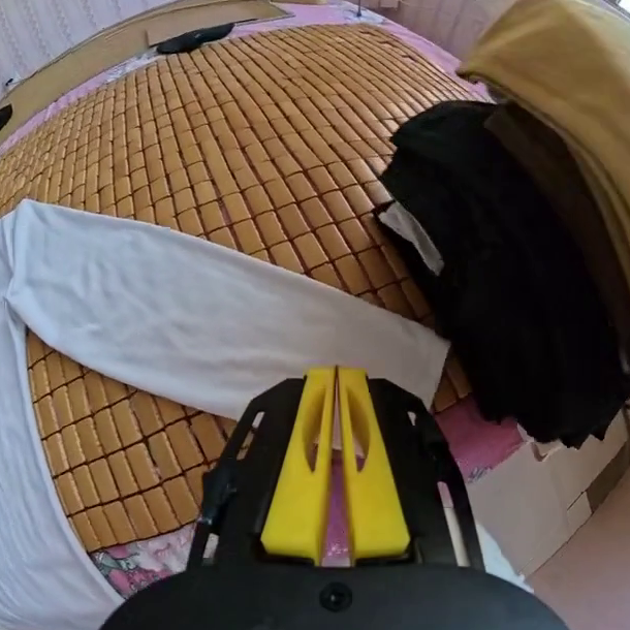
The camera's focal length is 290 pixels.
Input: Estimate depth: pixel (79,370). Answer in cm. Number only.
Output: 20.9
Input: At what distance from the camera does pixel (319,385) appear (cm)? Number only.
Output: 10.3
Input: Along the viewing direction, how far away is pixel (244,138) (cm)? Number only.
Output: 31.4
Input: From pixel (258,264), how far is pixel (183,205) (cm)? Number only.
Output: 11.5
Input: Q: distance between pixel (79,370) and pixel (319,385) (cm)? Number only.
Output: 23.9
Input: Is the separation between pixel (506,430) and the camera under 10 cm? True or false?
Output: false
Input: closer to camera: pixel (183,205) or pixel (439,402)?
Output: pixel (439,402)
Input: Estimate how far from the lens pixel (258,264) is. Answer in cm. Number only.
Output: 24.3
